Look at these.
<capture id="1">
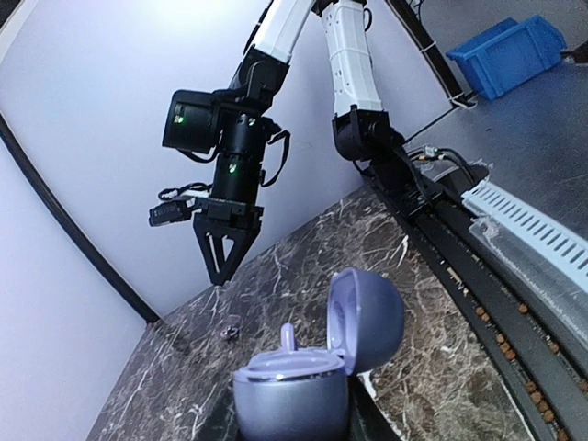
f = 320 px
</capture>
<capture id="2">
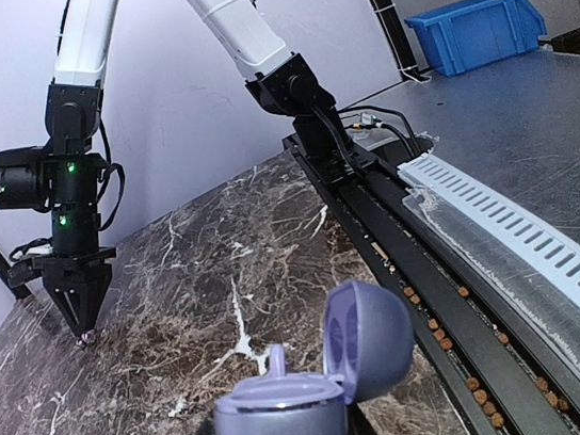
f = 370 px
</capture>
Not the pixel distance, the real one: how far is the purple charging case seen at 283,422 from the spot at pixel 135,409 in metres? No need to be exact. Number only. 0.26
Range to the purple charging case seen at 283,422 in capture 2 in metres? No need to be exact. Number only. 0.06
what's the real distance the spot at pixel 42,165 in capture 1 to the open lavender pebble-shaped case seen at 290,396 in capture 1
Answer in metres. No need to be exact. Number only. 1.00
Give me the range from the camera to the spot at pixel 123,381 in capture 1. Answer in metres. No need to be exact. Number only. 0.59
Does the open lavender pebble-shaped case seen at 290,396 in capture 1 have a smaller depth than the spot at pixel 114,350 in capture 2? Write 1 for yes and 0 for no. 1
